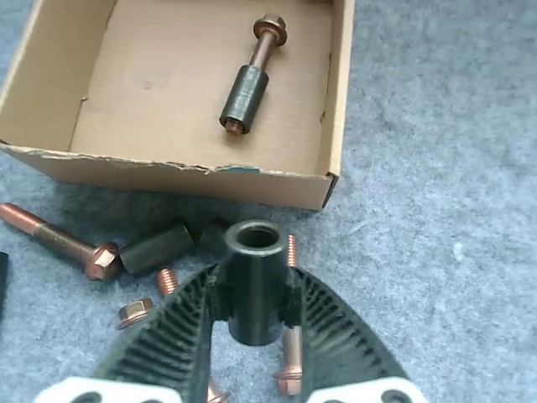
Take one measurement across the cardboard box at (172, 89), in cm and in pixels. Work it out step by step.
Physical size: about 15.0 cm
Opposite edges: (8, 75), (345, 105)
Size in pixels = sqrt((345 - 8)^2 + (105 - 75)^2) = 338 px
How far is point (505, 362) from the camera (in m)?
0.18
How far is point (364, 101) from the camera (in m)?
0.22
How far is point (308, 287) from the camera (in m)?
0.11
